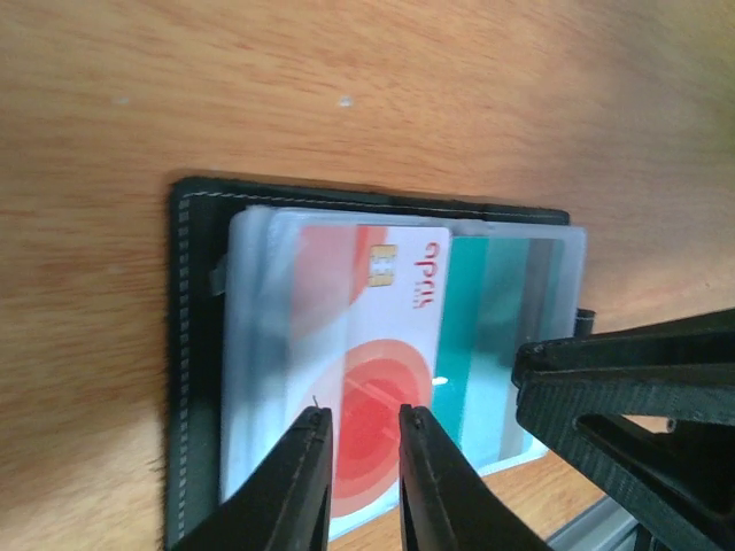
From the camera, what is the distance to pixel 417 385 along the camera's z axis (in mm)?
137

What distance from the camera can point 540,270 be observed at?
16.1cm

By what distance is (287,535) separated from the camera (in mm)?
60

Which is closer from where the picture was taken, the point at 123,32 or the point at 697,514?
the point at 123,32

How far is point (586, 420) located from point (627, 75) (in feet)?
0.516

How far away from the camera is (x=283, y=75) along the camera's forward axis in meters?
0.104

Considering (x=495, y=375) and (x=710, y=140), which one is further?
(x=710, y=140)

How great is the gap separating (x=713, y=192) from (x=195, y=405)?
344 mm

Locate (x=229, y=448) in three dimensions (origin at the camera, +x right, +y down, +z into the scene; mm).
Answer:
(-32, 42, 106)

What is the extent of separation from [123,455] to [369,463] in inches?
2.55

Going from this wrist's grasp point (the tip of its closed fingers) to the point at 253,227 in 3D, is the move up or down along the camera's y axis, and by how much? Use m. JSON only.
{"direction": "up", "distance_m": 0.043}

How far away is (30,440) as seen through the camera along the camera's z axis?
0.087 meters

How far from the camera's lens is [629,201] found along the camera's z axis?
224mm

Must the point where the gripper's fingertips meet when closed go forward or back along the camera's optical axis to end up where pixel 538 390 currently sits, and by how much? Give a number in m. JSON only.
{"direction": "forward", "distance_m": 0.030}

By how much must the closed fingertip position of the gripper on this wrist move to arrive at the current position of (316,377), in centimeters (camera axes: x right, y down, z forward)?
(-1.3, -0.7, 1.8)

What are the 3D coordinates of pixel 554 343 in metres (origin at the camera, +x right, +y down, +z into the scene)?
(0.062, 0.023, 0.146)

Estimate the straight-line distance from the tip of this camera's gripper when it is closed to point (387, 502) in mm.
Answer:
58

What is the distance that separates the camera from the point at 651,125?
0.223m

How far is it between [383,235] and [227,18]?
0.196ft

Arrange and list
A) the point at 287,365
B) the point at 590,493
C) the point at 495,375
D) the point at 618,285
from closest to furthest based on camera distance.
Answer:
the point at 287,365
the point at 495,375
the point at 618,285
the point at 590,493

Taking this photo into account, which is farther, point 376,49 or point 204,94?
point 376,49

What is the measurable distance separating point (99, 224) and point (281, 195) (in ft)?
0.129

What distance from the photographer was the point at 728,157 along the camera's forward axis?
0.986 feet

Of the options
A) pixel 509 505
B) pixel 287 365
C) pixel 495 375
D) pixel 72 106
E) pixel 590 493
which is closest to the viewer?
pixel 72 106

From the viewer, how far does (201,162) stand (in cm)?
9.7

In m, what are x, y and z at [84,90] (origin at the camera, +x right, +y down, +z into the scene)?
(-0.051, -0.033, 0.081)

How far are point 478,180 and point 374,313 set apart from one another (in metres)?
0.063
